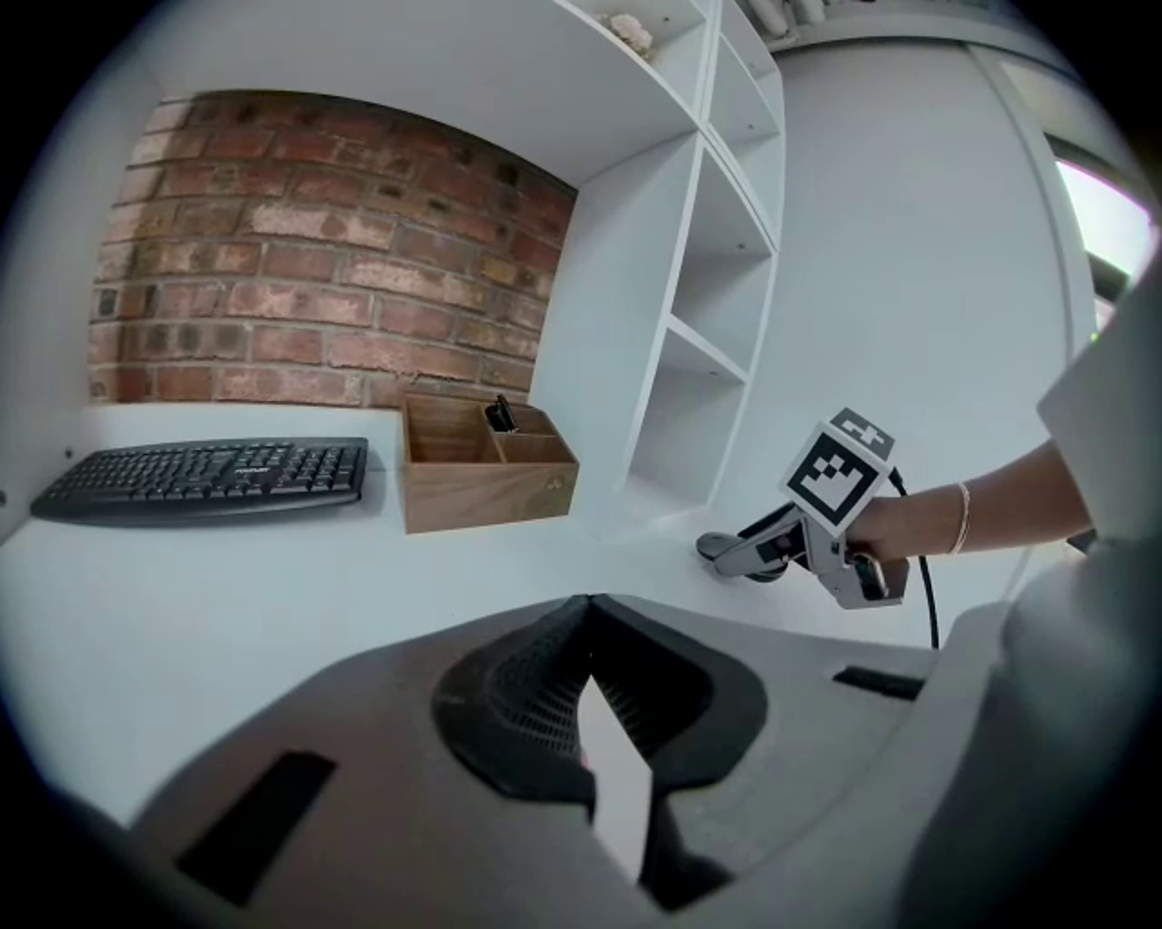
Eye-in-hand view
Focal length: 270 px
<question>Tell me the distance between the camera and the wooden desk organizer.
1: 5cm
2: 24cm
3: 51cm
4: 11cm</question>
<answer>2</answer>
